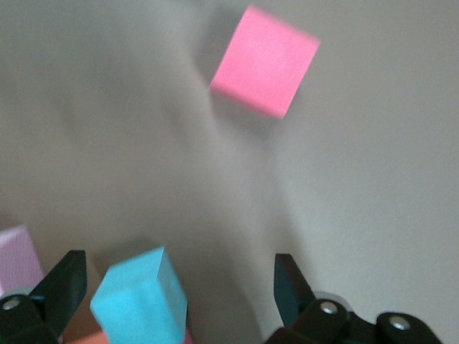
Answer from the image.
Operator: gripper aperture needed for the pink block near x=269, y=54? Measure in meters. Reply in plain English.
Robot: Just about 0.059 metres.
